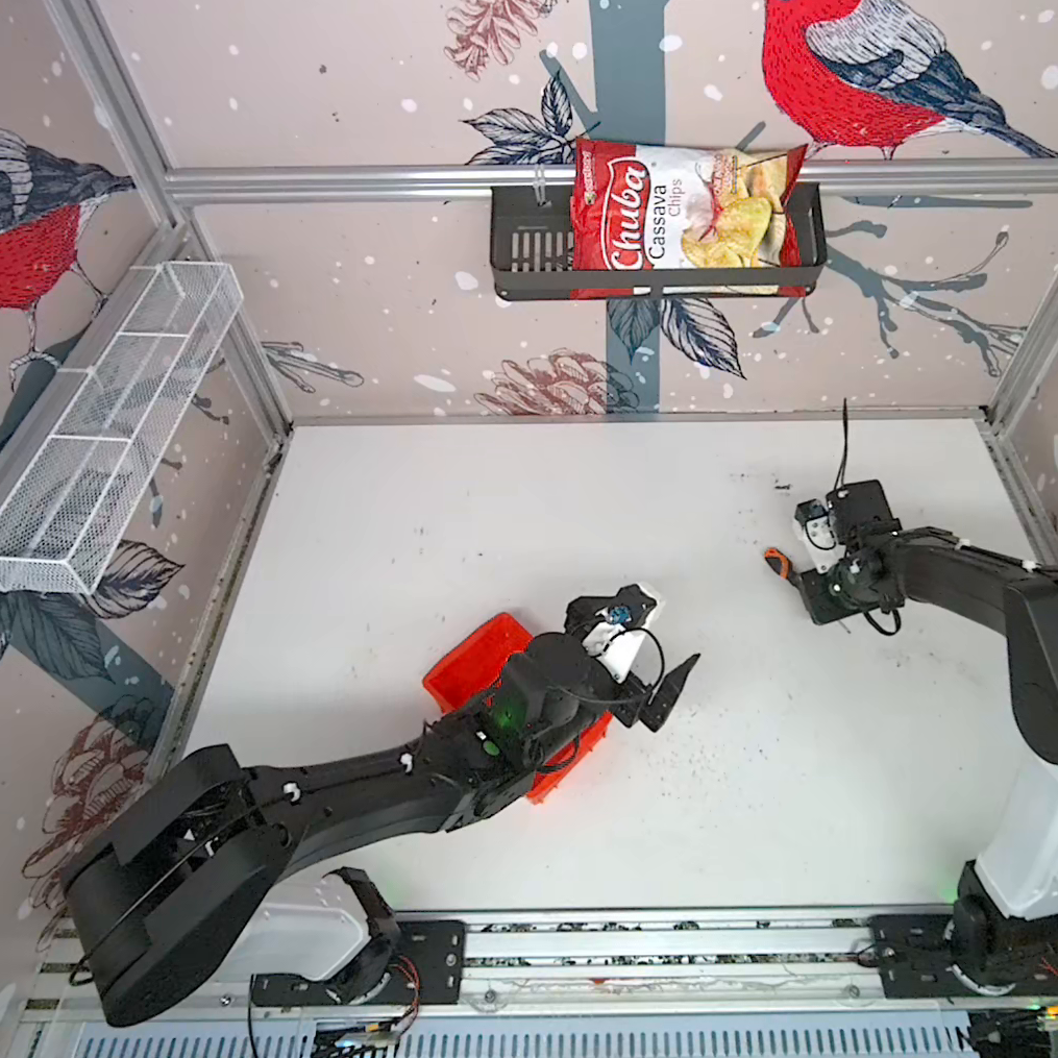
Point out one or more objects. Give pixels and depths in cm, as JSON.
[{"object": "red cassava chips bag", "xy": [638, 206], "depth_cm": 89.2}, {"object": "white wire mesh basket", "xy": [54, 532], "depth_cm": 70.7}]
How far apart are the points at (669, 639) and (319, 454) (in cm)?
64.7
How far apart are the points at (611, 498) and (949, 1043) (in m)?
0.731
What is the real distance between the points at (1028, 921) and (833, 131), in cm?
86.1
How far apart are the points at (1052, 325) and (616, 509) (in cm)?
69.5
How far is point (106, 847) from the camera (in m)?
0.448
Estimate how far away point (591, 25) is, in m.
0.848
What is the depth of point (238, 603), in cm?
103.5
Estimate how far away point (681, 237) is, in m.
0.895
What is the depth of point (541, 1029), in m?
0.717
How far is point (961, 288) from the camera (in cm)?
109.9
